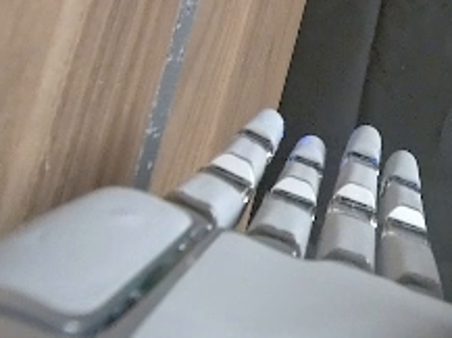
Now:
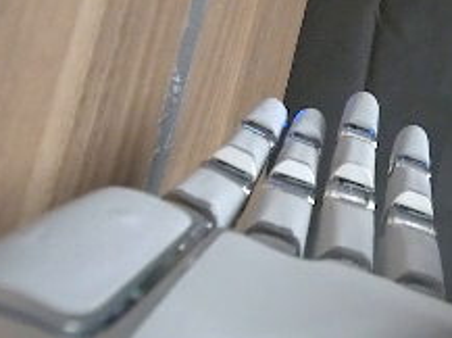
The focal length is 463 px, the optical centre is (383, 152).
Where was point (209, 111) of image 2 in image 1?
[219, 41]
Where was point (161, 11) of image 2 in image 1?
out of view
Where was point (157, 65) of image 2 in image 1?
out of view
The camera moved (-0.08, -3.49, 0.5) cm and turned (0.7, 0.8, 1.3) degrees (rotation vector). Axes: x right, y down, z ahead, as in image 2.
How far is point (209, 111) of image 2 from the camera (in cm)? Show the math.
In image 1: (219, 41)
Lens distortion: small, but non-square pixels can throw off triangulation
Depth ~ 28.4 cm
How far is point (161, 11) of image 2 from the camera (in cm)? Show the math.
In image 1: out of view, so can't triangulate
Depth ~ 20.1 cm
